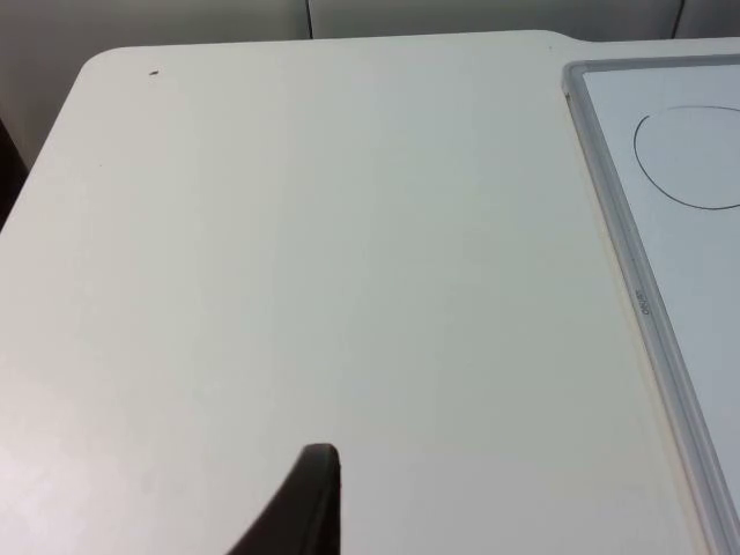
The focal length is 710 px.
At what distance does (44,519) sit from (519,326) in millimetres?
319

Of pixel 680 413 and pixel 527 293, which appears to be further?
pixel 527 293

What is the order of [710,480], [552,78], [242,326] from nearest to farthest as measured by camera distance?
[710,480]
[242,326]
[552,78]

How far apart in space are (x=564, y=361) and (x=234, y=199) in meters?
0.298

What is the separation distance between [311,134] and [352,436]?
0.312 metres

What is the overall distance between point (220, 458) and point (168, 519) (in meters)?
0.045

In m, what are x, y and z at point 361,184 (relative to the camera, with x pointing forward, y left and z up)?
(0.595, 0.010, 0.089)

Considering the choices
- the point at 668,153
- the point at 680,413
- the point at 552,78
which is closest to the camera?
the point at 680,413

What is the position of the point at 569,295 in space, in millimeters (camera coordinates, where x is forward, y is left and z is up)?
(503, -138, -4)

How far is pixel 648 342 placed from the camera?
0.468 m

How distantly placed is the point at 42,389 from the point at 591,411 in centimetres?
35.7

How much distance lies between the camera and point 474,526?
39.7 centimetres

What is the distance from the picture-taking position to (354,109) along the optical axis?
0.666 m

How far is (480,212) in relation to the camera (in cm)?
56.4

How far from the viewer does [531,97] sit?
2.175 feet

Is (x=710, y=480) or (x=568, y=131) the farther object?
(x=568, y=131)

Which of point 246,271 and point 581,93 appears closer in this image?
point 246,271

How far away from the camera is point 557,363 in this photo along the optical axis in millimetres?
465

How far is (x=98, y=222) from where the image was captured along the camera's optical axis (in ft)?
1.904

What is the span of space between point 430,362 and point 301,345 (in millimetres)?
90

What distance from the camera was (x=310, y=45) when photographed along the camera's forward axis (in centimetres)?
74.6

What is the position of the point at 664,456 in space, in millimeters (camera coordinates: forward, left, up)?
(418, -170, -97)

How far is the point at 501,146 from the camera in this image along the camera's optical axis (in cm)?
61.7
